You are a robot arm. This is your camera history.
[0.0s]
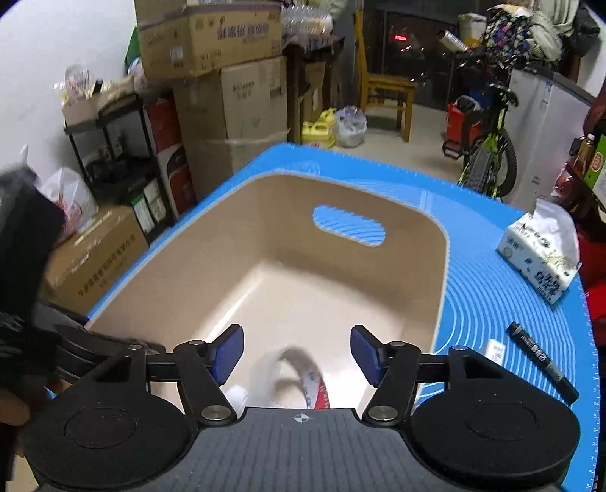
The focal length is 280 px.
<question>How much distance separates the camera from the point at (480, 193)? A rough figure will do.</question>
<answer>From where the picture was taken, the point at (480, 193) is about 531mm away.</answer>
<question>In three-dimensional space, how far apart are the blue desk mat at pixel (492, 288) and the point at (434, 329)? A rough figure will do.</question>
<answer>The blue desk mat at pixel (492, 288) and the point at (434, 329) sit about 244mm from each other.</answer>
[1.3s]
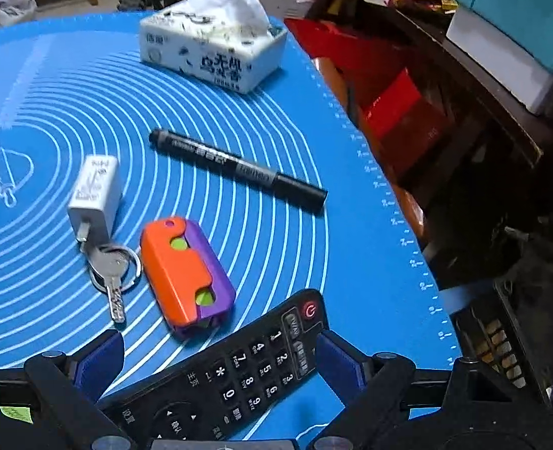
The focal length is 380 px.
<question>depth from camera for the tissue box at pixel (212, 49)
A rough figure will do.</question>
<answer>The distance between the lens and the tissue box at pixel (212, 49) is 330mm.</answer>
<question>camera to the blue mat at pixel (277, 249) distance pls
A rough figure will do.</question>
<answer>The blue mat at pixel (277, 249) appears at a camera distance of 251mm.</answer>
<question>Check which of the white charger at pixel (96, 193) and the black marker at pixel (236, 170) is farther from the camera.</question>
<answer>Of the pair the white charger at pixel (96, 193) and the black marker at pixel (236, 170), the one farther out is the black marker.</answer>
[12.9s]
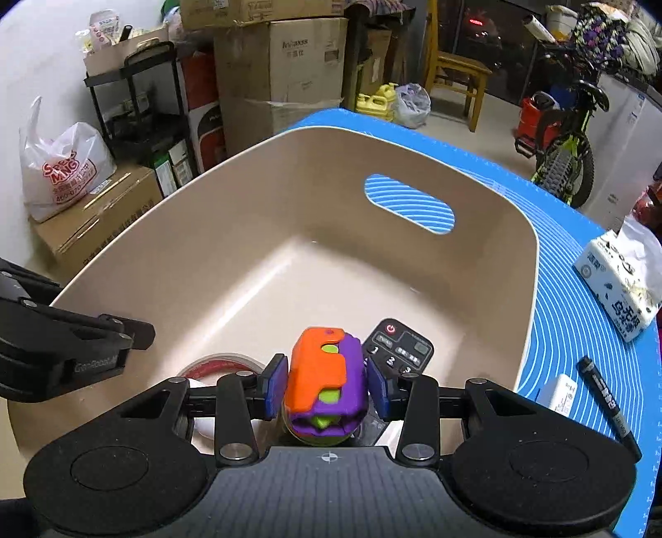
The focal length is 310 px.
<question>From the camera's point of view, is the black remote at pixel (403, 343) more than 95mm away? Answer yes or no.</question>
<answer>Yes</answer>
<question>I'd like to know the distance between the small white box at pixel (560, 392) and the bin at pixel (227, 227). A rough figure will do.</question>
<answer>A string stretched from the small white box at pixel (560, 392) to the bin at pixel (227, 227) would measure 292mm.</answer>
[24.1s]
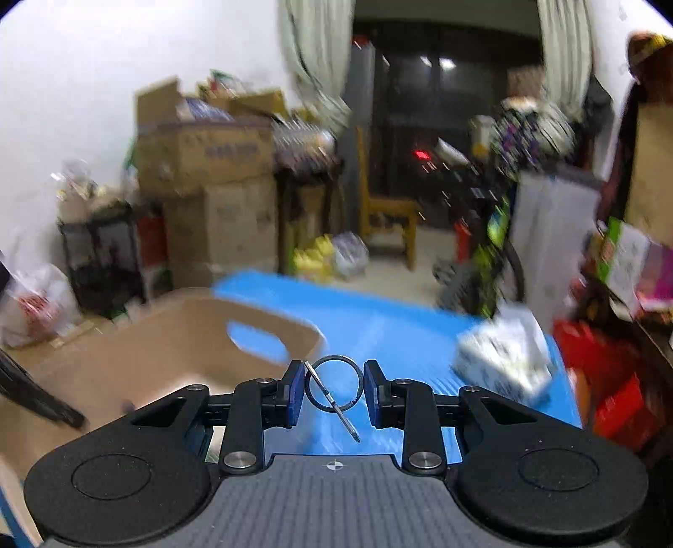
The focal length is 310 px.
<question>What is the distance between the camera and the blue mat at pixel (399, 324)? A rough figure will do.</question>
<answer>The distance between the lens and the blue mat at pixel (399, 324) is 534mm.</answer>
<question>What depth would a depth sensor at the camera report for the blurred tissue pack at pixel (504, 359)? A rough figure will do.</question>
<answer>The blurred tissue pack at pixel (504, 359) sits 355mm from the camera.</answer>
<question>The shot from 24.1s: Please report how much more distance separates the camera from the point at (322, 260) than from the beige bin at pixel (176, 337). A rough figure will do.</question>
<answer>The depth of the point at (322, 260) exceeds that of the beige bin at pixel (176, 337) by 1277mm.</answer>
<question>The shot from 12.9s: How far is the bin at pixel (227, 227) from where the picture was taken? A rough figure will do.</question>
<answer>The bin at pixel (227, 227) lies at roughly 220mm from the camera.</answer>
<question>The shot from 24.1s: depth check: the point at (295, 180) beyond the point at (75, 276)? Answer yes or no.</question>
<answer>Yes</answer>
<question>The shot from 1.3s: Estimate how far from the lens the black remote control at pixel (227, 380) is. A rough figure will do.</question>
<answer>Seen from the camera, the black remote control at pixel (227, 380) lies at a depth of 160mm.</answer>
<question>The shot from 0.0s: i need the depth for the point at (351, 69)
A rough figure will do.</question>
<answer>From the lens, the point at (351, 69) is about 1742mm away.</answer>
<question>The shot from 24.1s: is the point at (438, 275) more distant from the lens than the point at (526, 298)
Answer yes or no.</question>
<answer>No</answer>
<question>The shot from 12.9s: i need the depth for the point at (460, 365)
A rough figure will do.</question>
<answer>The distance between the lens and the point at (460, 365) is 206mm.</answer>
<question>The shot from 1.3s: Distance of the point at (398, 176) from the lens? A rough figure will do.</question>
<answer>The point at (398, 176) lies at roughly 847mm from the camera.</answer>
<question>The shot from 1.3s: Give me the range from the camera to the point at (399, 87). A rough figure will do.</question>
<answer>The point at (399, 87) appears at a camera distance of 770mm.</answer>
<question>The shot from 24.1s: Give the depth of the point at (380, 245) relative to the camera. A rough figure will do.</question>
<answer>Relative to the camera, the point at (380, 245) sits at a depth of 2535mm.</answer>
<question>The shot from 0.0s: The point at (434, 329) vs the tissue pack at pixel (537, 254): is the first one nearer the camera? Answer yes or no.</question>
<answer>Yes</answer>
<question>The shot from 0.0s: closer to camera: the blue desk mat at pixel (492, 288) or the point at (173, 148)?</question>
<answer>Weighing the blue desk mat at pixel (492, 288) against the point at (173, 148) for camera distance, the nearer is the blue desk mat at pixel (492, 288).</answer>
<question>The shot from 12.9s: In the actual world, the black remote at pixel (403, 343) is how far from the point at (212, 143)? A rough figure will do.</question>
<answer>In the real scene, the black remote at pixel (403, 343) and the point at (212, 143) are separated by 1076mm, point to point.</answer>
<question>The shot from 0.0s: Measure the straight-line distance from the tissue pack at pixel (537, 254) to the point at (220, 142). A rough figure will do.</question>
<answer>Between the tissue pack at pixel (537, 254) and the point at (220, 142), the distance is 943mm.</answer>
